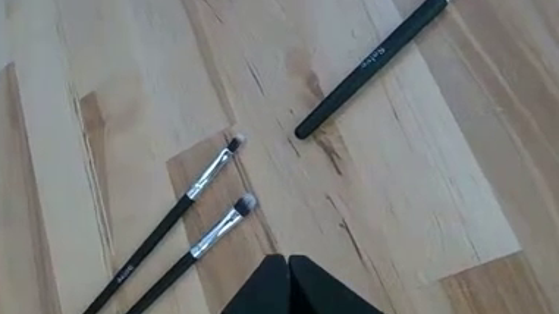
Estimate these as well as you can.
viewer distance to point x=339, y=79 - 22cm
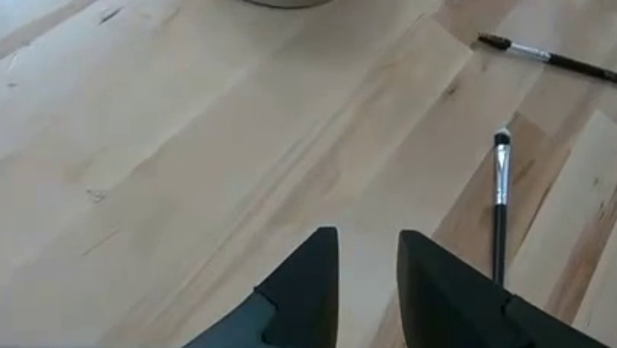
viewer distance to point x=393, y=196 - 27cm
